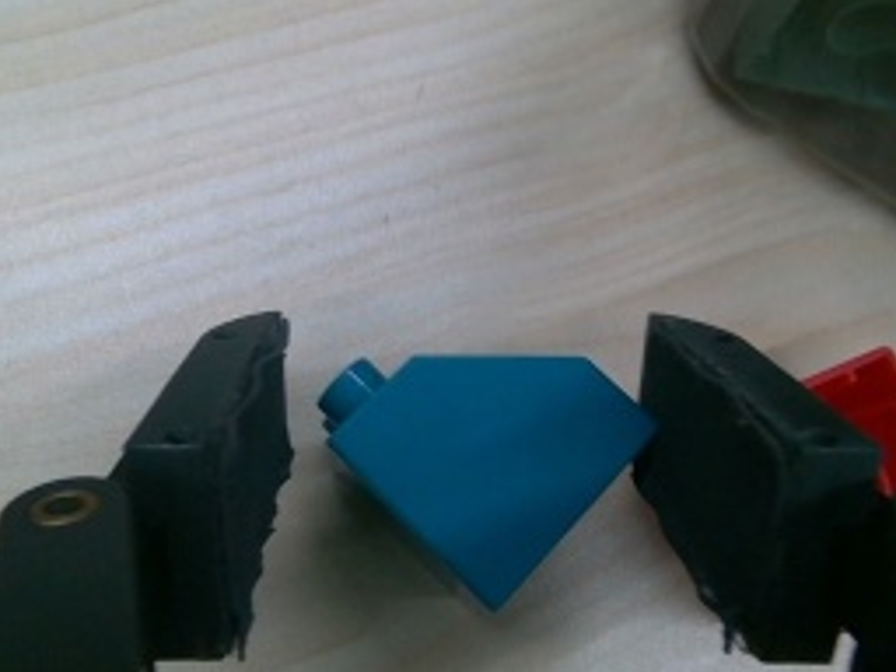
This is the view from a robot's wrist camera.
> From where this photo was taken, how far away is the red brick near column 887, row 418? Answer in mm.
109 millimetres
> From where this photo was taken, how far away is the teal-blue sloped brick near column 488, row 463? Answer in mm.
82 millimetres
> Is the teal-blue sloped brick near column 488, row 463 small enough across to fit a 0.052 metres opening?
yes
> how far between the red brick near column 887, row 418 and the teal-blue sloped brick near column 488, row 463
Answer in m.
0.07 metres
